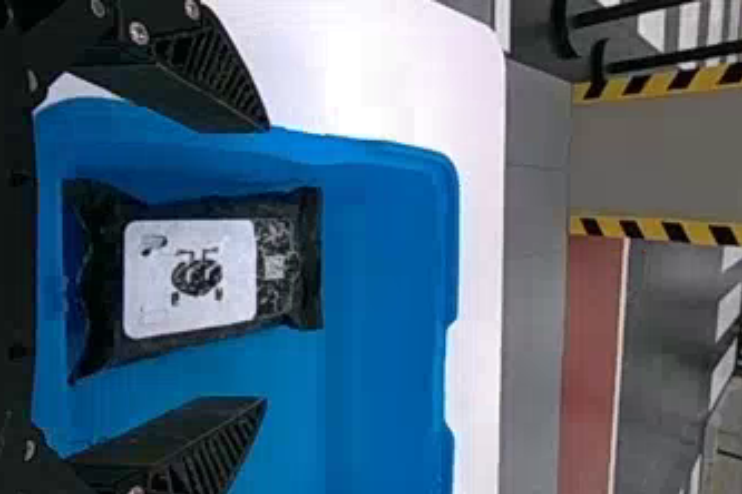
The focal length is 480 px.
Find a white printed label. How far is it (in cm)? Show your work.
Location: (190, 259)
Edge pixels: (125, 279), (255, 279)
Size in the image = 255 - 125 = 130 px
Physical size: about 6.3 cm
Distance = focal length * physical size / size in the image = 480 * 6.3 / 130 = 23.3 cm
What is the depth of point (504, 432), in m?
2.11
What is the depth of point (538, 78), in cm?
204.7
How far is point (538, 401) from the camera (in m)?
2.32
